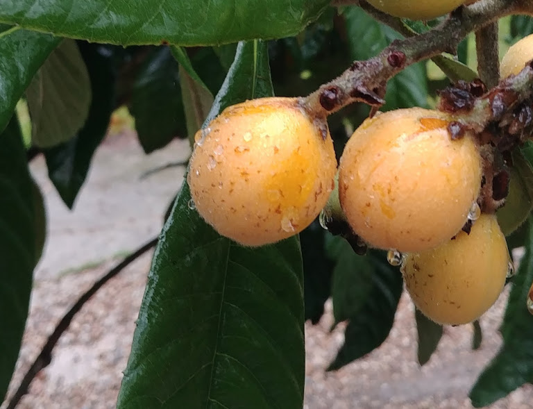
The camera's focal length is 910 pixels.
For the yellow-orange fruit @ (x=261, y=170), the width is 35 mm.
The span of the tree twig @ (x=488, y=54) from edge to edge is 6 mm.
